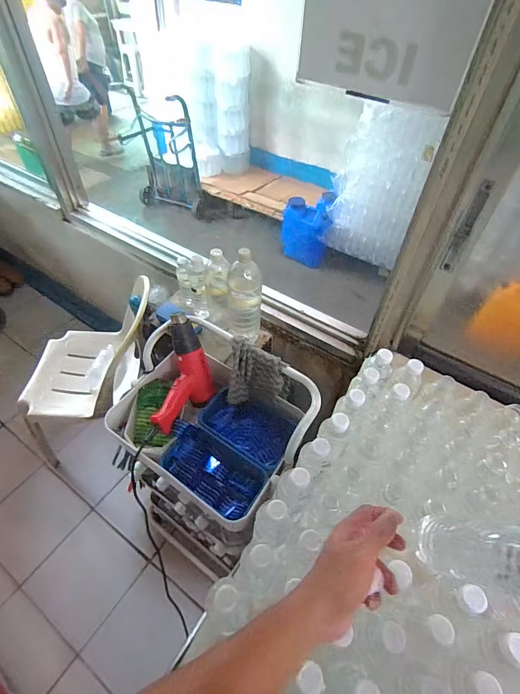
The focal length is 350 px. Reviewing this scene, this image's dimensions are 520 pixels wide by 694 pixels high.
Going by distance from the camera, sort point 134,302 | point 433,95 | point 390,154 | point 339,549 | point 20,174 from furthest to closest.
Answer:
point 390,154 > point 20,174 > point 134,302 > point 433,95 > point 339,549

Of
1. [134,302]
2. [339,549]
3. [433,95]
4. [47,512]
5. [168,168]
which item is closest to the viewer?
[339,549]

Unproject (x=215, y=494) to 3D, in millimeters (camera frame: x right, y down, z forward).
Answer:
(-94, 314, 758)

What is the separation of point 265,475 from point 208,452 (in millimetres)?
143

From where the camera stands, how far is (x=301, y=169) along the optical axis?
261.6 cm

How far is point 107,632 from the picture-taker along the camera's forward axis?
42.02 inches

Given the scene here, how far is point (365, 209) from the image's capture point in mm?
2070

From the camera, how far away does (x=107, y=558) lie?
1226 millimetres

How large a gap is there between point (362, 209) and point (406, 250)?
1.578 meters

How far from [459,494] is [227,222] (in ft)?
8.343

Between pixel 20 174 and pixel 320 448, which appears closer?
pixel 320 448

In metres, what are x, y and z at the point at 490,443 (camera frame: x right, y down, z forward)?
(0.352, 0.148, 0.542)

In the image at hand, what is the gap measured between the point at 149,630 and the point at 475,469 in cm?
109.8

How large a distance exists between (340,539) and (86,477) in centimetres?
126.2

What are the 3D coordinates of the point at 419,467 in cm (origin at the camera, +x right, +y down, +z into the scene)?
(24.0, 18.1, 53.3)

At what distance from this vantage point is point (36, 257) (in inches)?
66.99

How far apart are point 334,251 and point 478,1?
188.2 cm

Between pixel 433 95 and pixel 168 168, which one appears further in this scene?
pixel 168 168

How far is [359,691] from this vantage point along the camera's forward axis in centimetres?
35.2

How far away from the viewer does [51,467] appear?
1322mm

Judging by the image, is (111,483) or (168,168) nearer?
(111,483)

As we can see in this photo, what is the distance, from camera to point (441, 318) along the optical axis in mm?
2175

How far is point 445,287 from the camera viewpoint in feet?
2.435
